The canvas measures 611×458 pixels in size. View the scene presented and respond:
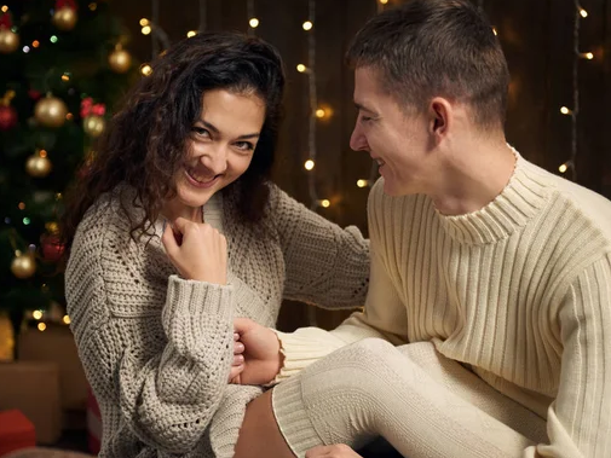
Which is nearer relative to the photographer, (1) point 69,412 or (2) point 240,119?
(2) point 240,119

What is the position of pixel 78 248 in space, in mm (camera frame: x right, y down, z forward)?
(-438, 37, 1829)

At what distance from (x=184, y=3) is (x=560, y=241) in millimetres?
2312

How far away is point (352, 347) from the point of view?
1.59 m

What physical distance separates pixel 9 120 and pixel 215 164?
1.56 metres

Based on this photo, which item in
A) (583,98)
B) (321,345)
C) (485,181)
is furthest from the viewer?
(583,98)

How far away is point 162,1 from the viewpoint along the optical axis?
11.5ft

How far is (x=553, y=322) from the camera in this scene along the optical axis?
4.99ft

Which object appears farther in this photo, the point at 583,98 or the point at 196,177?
the point at 583,98

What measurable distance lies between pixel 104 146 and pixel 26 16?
1419 mm

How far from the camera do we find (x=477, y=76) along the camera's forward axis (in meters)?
1.55

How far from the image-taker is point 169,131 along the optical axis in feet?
5.80

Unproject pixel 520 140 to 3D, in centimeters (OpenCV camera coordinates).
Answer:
(72, -29, 319)

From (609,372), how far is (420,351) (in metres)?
0.41

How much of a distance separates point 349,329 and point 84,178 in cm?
63

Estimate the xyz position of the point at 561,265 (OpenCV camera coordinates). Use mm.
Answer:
(401, 57, 1495)

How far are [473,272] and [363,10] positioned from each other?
187 centimetres

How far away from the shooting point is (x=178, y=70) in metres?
1.79

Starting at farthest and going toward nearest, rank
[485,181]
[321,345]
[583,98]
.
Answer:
[583,98], [321,345], [485,181]

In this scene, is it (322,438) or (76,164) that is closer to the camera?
(322,438)

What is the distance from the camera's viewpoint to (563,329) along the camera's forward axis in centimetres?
148

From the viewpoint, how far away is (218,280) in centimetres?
171

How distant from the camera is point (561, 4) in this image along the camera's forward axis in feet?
10.0
